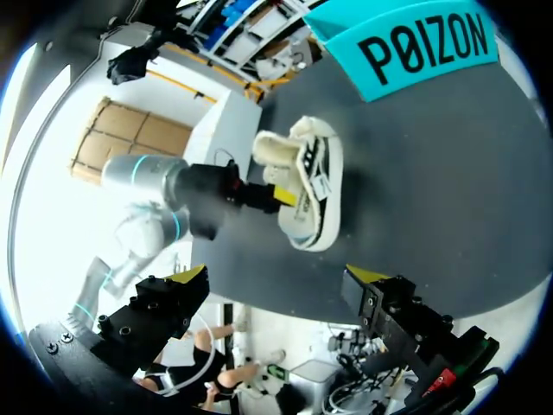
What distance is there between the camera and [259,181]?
48.5 cm

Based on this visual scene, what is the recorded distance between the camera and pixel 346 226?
275 mm

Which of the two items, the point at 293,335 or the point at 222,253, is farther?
the point at 293,335

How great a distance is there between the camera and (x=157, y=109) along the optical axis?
4.691 feet

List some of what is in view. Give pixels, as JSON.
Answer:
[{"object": "teal wall", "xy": [415, 39]}]

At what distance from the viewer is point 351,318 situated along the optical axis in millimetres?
222

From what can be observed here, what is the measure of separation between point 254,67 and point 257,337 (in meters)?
3.263

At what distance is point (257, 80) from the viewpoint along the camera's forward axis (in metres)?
2.143

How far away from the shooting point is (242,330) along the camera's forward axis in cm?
135.7

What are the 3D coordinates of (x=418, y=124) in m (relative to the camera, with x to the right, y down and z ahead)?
(0.230, -0.130, 0.208)

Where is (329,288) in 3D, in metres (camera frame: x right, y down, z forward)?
(0.086, 0.134, 0.266)

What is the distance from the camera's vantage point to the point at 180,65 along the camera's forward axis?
1433mm

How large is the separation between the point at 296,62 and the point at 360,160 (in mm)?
1717

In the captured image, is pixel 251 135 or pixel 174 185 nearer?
pixel 174 185

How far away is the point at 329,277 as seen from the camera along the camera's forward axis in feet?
0.892

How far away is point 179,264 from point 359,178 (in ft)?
4.822

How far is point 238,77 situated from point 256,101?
48.7 cm

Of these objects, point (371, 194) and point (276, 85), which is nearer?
point (371, 194)
